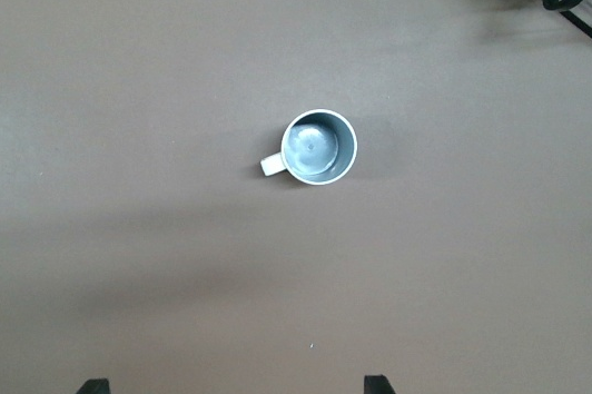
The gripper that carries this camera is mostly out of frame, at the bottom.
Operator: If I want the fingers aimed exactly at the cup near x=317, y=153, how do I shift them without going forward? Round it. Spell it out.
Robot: right by eight centimetres, then up by eleven centimetres
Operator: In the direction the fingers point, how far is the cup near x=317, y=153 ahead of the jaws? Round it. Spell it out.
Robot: forty-one centimetres
